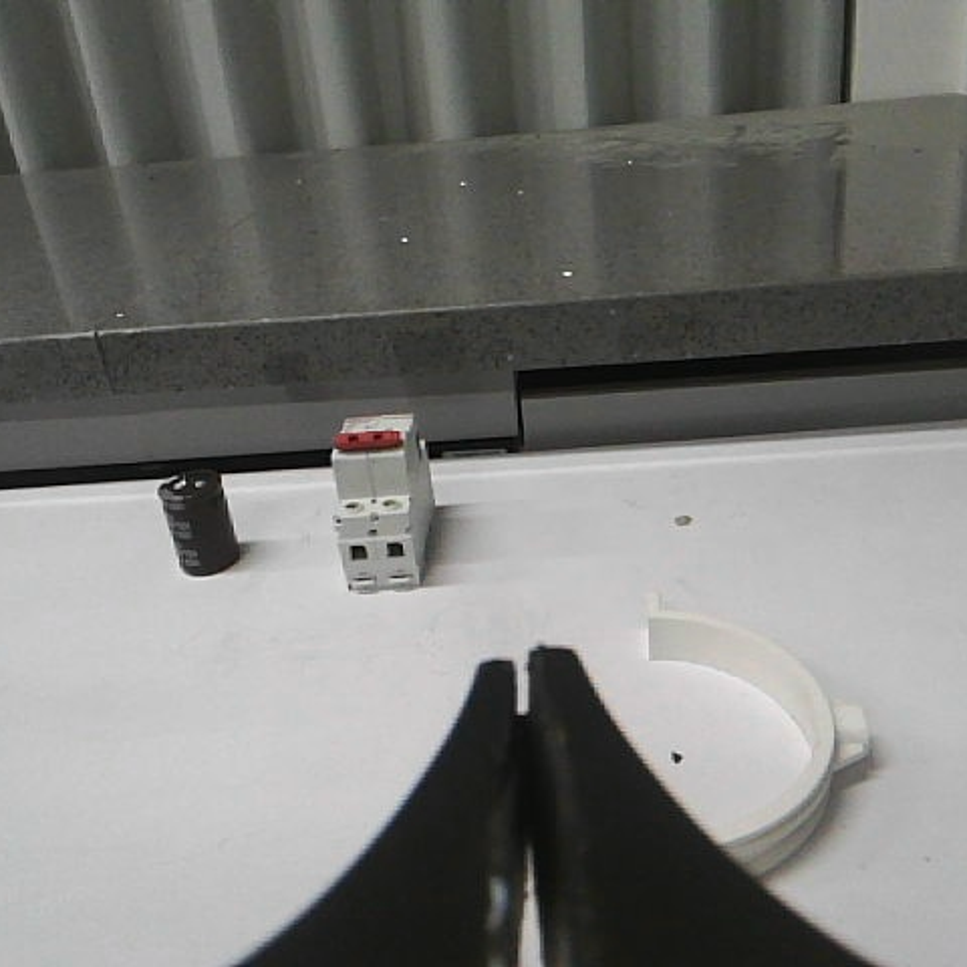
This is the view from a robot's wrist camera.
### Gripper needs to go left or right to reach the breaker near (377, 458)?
Left!

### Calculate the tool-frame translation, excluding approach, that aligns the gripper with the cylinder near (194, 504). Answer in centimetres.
It's 16.4 centimetres to the left and 12.0 centimetres down in the gripper's frame.

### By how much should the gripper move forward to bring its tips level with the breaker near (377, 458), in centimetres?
33.4 centimetres from the fingertips.

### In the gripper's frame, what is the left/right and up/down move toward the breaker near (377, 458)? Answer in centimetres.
To line the gripper up with the breaker near (377, 458) in its own frame, it should move 7.1 centimetres to the left and 9.0 centimetres down.

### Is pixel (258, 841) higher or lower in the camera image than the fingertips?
In the camera image, pixel (258, 841) appears lower than the fingertips.

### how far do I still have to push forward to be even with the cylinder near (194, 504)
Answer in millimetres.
349 millimetres or so.

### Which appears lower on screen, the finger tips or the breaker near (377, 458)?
In the photo, the finger tips appear lower than the breaker near (377, 458).

